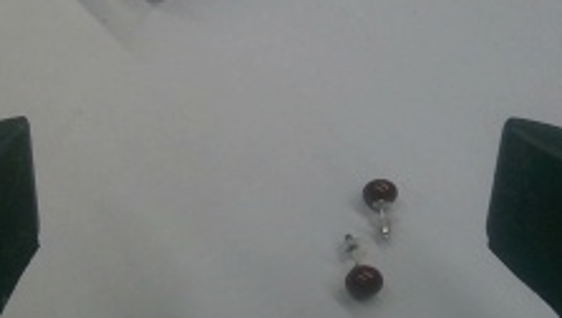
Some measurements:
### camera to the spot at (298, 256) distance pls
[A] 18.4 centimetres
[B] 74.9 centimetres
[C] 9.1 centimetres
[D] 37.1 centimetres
A

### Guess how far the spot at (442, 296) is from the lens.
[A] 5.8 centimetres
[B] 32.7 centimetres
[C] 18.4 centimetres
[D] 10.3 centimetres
C

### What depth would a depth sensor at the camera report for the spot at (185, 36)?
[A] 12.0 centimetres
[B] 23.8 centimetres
B

